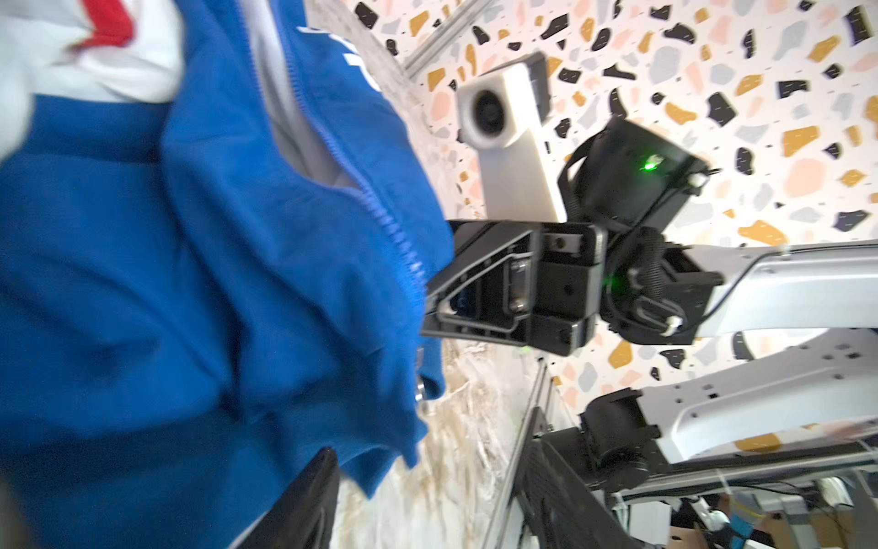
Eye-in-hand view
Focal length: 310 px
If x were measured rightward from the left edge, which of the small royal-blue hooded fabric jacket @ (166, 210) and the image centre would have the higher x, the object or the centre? The centre
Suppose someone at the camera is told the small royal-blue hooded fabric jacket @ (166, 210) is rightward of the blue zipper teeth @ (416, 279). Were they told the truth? No
